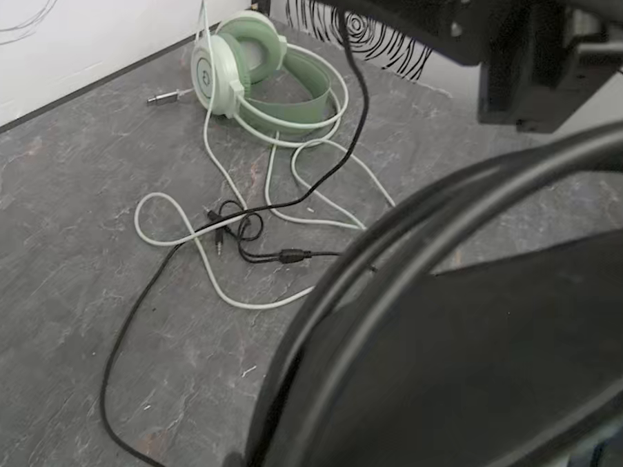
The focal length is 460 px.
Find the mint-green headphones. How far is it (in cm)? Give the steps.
Location: (270, 117)
Opposite edges: (206, 41), (325, 127)
Size in the image = sqrt((325 - 206)^2 + (127 - 41)^2) = 147 px
Real size ≈ 19.4 cm
Depth = focal length * real size / size in the image = 460 * 19.4 / 147 = 60.7 cm
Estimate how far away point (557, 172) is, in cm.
7.5
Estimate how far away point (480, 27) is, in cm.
17.1
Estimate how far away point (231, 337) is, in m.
0.44
